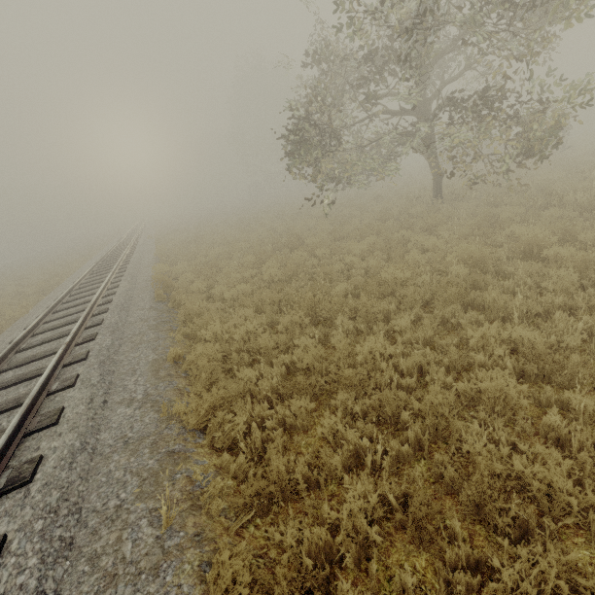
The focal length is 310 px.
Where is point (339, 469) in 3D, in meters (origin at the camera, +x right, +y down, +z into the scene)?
(0.44, 1.79, 3.23)

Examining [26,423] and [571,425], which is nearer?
[571,425]

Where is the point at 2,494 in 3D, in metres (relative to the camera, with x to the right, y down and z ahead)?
(-3.30, 2.20, 3.42)

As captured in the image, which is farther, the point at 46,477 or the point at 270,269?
the point at 270,269

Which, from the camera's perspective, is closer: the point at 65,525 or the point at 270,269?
the point at 65,525

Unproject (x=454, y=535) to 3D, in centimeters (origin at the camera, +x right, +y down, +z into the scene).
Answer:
(135, 205, 268)

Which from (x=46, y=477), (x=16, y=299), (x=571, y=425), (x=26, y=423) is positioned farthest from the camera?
(x=16, y=299)

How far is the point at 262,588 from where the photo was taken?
2.64m

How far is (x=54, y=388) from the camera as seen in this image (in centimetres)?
538

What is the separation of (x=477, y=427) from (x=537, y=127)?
9.43m

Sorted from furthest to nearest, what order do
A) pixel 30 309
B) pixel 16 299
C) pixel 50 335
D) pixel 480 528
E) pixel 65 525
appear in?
1. pixel 16 299
2. pixel 30 309
3. pixel 50 335
4. pixel 65 525
5. pixel 480 528

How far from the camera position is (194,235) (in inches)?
913

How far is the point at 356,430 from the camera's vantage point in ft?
11.9

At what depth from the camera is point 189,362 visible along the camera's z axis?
5882 mm

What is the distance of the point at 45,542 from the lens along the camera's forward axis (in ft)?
9.40

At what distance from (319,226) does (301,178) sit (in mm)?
4795

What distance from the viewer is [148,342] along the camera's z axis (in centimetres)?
691

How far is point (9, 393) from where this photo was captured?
5.74 metres

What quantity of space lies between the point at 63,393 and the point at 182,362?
6.43 feet

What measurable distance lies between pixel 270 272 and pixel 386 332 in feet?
17.9

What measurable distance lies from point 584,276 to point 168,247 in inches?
853
